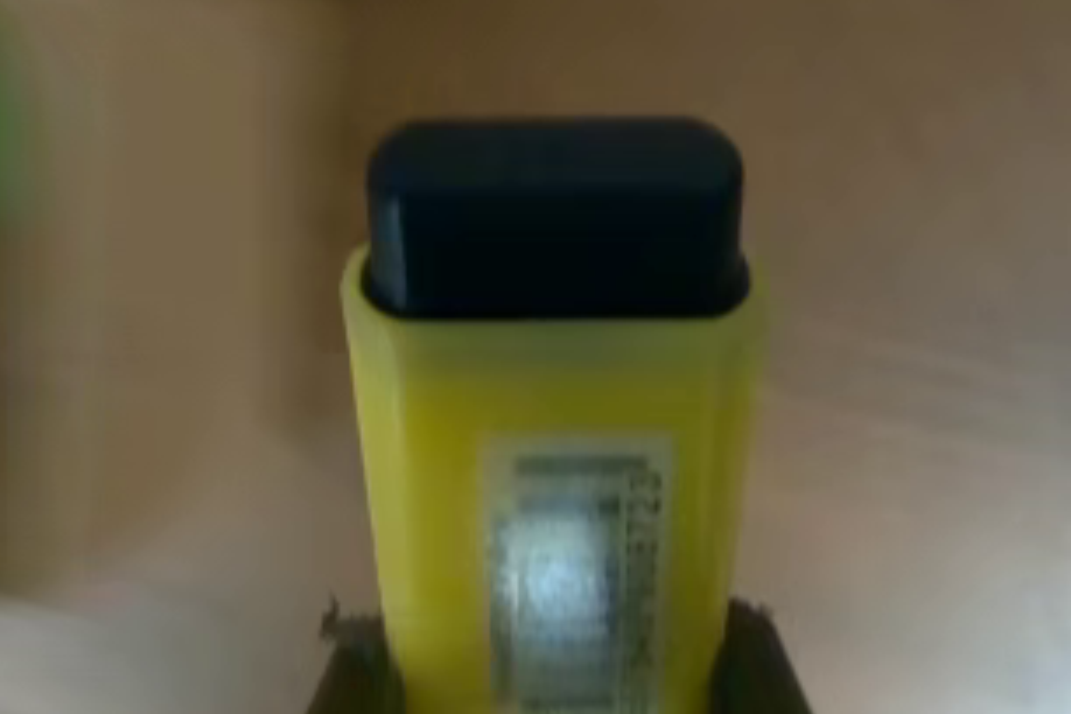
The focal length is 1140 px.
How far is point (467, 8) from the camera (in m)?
0.28
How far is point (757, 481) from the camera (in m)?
0.29
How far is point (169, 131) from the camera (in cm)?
25.2
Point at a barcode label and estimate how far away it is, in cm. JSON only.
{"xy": [579, 488], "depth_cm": 7.3}
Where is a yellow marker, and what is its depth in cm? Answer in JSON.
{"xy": [554, 320], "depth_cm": 7.0}
